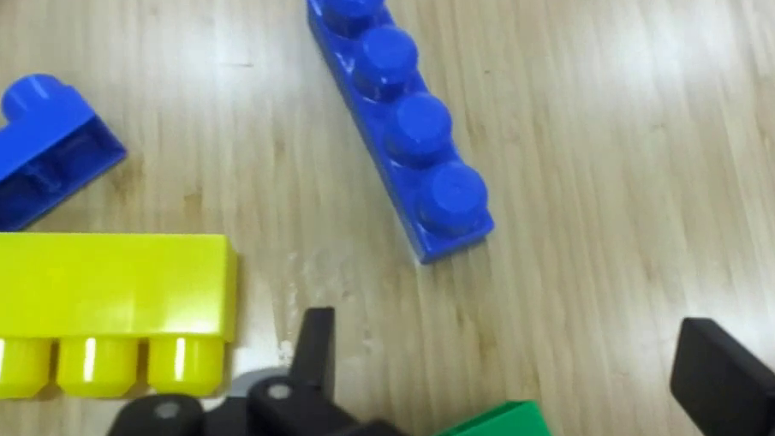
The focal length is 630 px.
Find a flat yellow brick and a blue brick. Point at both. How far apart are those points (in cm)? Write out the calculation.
Flat yellow brick: pixel (92, 285), depth ≈ 22.6 cm
Blue brick: pixel (401, 113), depth ≈ 24.1 cm
Gap across the image ≈ 12.8 cm
Depth gap = 24.1 - 22.6 = 1.5 cm
Straight-line distance = √(gap across the image² + depth gap²) = √(12.8² + 1.5²) = 12.9 cm
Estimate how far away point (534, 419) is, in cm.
22.5
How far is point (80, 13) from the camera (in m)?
0.281
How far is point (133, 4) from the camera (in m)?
0.284
